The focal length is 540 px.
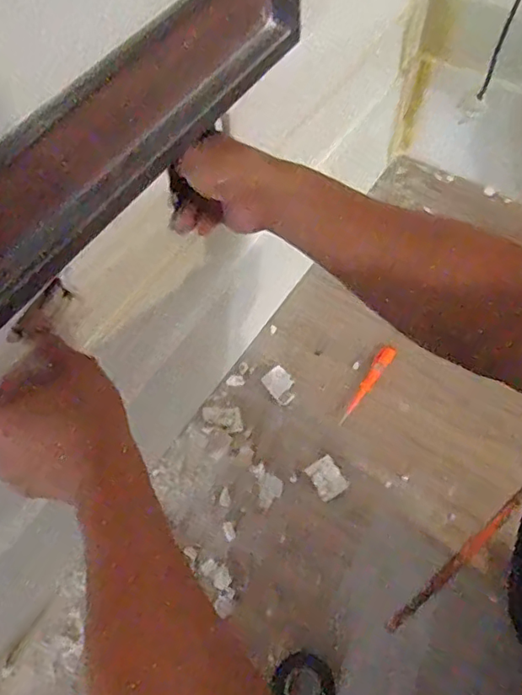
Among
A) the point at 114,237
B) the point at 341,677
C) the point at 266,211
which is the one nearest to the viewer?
the point at 266,211

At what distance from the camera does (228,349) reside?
77.3cm

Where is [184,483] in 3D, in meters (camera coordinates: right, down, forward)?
(-0.097, 0.172, 0.700)

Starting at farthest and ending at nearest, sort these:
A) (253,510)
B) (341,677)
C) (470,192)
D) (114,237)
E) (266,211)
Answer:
(470,192)
(253,510)
(341,677)
(114,237)
(266,211)

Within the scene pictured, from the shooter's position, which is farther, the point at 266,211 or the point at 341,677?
the point at 341,677

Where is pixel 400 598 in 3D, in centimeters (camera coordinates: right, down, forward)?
(16.5, 29.5, 64.7)

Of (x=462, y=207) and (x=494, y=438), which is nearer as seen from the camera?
(x=494, y=438)

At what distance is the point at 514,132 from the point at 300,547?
0.661 metres

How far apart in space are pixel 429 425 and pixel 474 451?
0.207 feet

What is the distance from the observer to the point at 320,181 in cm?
42.8

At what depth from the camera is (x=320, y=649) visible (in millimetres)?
617

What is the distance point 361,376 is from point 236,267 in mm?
231

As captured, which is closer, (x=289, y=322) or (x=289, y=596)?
(x=289, y=596)

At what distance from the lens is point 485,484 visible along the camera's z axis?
27.08 inches

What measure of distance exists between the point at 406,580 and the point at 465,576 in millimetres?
70

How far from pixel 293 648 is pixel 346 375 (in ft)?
1.105

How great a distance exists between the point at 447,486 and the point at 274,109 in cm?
64.6

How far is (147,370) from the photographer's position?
738 mm

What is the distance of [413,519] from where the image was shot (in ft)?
2.231

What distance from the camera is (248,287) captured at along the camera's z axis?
2.531 ft

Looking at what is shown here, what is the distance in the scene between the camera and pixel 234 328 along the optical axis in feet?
2.543

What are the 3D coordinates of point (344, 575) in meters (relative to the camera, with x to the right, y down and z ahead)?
(0.100, 0.272, 0.657)

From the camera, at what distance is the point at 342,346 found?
764 millimetres
